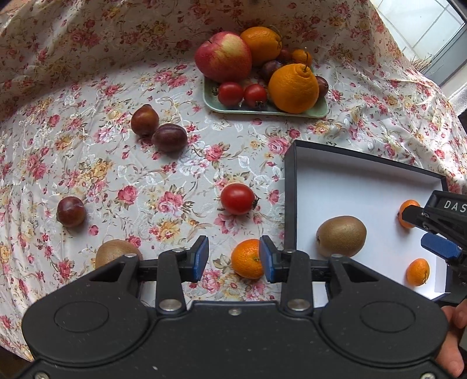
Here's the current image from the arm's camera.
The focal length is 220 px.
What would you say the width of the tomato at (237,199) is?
36mm
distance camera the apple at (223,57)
230mm
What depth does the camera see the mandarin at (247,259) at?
200mm
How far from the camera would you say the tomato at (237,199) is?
218mm
